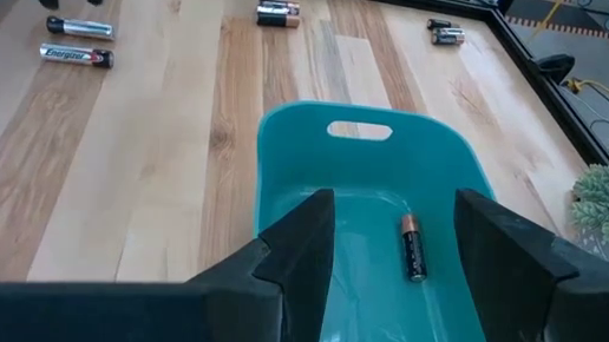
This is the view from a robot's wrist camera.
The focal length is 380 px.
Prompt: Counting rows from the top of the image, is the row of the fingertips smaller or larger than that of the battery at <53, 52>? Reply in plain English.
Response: The row number is larger for the fingertips.

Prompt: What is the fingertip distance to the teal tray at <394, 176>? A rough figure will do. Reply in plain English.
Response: The separation between the fingertips and the teal tray at <394, 176> measures 20cm.

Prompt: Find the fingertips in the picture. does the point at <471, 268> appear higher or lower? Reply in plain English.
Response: The point at <471, 268> is lower in the picture.

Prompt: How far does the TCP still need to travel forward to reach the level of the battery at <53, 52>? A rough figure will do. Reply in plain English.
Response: Measured along the approach axis, the fingertips are short of the battery at <53, 52> by 22cm.

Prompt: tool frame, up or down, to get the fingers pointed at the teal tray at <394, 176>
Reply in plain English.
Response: To aim directly at the teal tray at <394, 176>, the end effector must shift, in its own frame, down.

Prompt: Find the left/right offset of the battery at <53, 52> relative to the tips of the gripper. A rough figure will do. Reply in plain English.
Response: Seen from the wrist camera, the battery at <53, 52> is offset from the fingertips by 26cm left.

